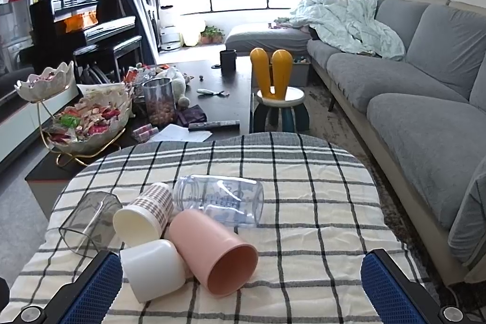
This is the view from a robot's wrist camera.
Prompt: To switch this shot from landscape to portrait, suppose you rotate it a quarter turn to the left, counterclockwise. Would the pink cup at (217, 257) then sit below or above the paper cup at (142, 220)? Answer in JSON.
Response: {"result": "above"}

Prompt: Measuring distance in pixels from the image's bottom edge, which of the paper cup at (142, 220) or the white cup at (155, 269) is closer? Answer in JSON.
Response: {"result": "the white cup"}

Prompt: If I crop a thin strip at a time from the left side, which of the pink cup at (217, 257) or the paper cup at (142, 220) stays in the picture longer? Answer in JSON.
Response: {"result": "the pink cup"}

